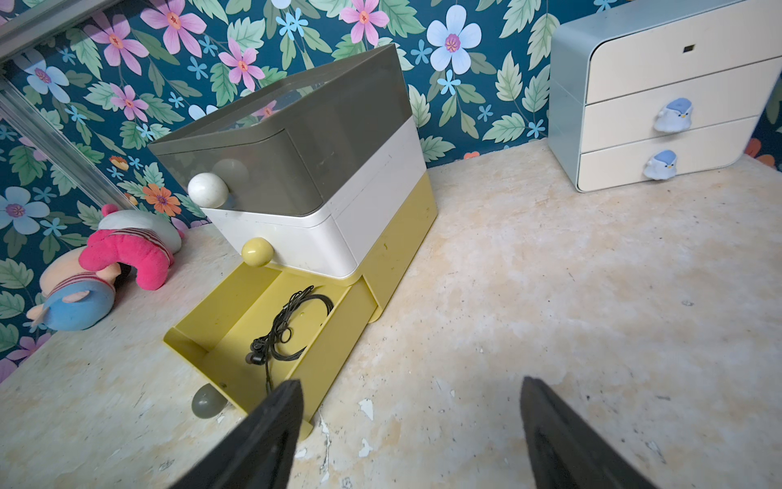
Would shifting the gripper slightly rightward, as seen by the camera, bring it nearer to the yellow ball knob?
No
Which direction in the camera image, left or right, would you advise sending the gripper so it ends up nearer the yellow ball knob?
Left
Going by the picture, should the drawer at (653, 49) be shifted left or right to make it more off-centre?
Right
